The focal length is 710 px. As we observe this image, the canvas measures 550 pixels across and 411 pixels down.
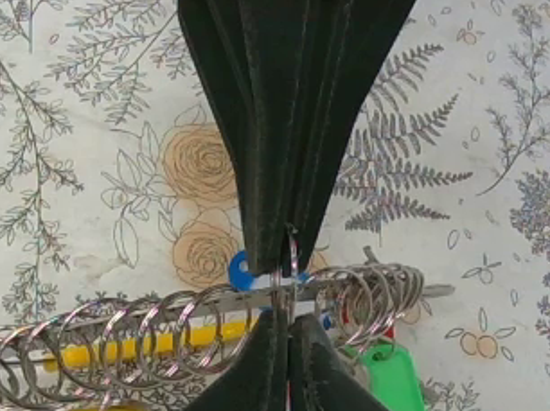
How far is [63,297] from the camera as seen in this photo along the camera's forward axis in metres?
0.246

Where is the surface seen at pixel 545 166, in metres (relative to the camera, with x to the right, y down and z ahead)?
(0.128, -0.019, 0.330)

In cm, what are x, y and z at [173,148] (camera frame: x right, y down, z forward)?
(-4.0, -2.3, 28.5)

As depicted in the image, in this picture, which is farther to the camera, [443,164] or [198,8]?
[443,164]

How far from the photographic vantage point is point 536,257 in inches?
12.00

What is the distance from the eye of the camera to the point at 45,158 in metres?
0.269

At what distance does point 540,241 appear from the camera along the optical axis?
309 mm

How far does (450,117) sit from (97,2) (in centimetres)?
16.5

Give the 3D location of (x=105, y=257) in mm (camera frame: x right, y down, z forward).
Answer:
(-61, 19, 257)

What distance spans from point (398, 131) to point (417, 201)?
0.035 metres

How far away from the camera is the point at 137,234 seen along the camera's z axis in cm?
26.4

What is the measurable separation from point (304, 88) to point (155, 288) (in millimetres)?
131

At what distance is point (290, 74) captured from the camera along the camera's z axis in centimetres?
14.3

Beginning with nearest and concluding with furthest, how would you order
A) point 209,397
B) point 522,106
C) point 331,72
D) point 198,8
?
1. point 209,397
2. point 331,72
3. point 198,8
4. point 522,106

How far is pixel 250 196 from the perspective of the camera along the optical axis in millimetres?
162

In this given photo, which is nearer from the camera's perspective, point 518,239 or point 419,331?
point 419,331

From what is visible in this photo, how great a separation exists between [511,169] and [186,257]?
0.159 metres

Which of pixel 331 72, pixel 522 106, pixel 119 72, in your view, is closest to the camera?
pixel 331 72

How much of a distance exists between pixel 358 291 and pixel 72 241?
0.119m

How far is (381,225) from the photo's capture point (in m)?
0.292

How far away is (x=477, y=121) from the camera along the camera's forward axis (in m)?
0.333

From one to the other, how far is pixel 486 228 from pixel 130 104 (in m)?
0.160
